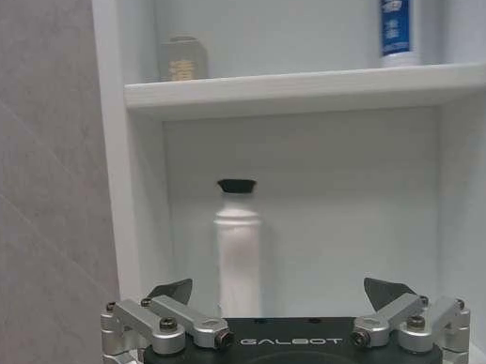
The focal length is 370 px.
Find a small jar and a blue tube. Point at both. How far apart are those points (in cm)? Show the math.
Small jar: pixel (184, 57), depth ≈ 31.0 cm
Blue tube: pixel (397, 19), depth ≈ 32.3 cm
Offset in the image plane ≈ 18.8 cm
Depth offset = 32.3 - 31.0 = 1.3 cm
Distance = √(offset in the image plane² + depth offset²) = √(18.8² + 1.3²) = 18.8 cm
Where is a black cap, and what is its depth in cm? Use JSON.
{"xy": [237, 186], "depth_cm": 30.5}
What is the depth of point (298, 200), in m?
0.374
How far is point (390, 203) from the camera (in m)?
0.370
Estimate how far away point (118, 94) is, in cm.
27.0
